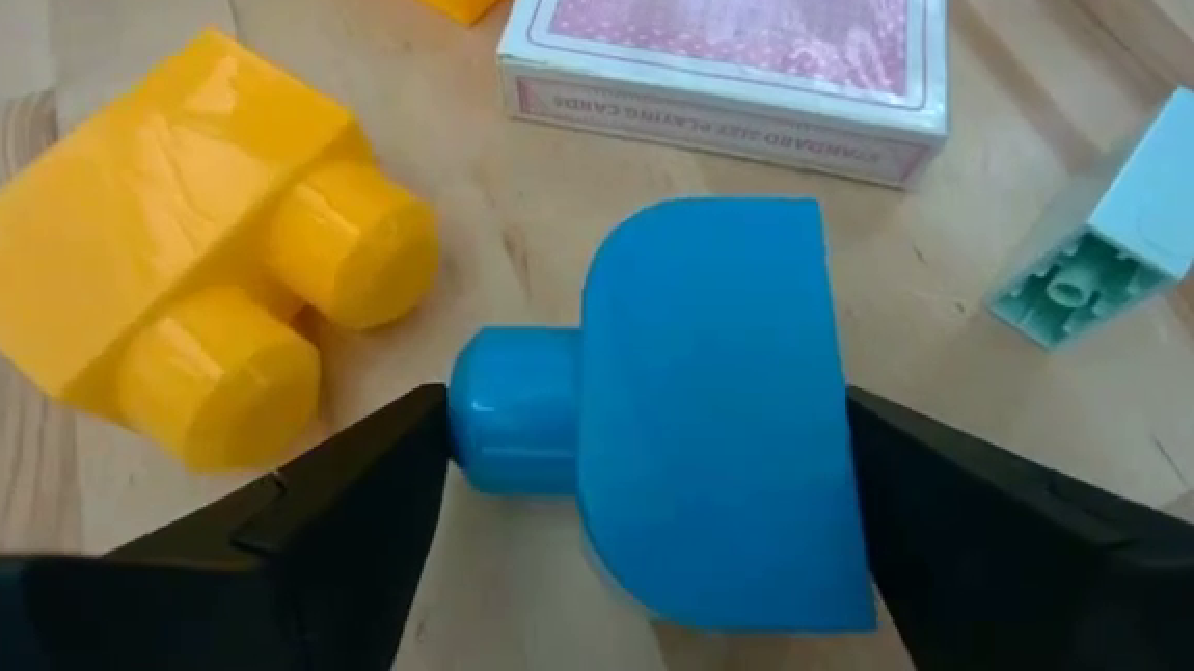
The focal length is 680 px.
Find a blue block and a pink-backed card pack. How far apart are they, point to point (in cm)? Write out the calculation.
Blue block: pixel (715, 412), depth ≈ 9.2 cm
Pink-backed card pack: pixel (736, 28), depth ≈ 14.2 cm
Difference in the image plane ≈ 7.5 cm
Depth difference = 14.2 - 9.2 = 5.0 cm
Straight-line distance = sqrt(difference in the image plane^2 + depth difference^2) = sqrt(7.5^2 + 5.0^2) = 9.0 cm
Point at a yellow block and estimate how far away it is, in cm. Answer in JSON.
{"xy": [185, 298], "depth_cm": 10.5}
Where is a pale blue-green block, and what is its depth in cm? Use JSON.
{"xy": [1141, 215], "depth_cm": 10.7}
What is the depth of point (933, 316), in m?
0.134
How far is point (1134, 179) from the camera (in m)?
0.110
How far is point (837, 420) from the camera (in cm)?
9.1
